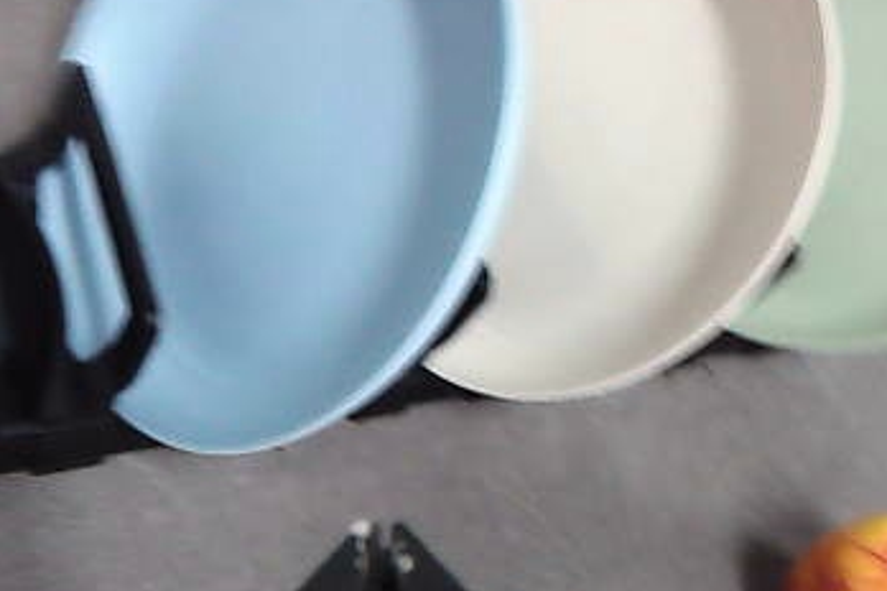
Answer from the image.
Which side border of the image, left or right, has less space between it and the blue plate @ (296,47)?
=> left
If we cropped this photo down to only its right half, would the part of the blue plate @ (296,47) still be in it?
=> no
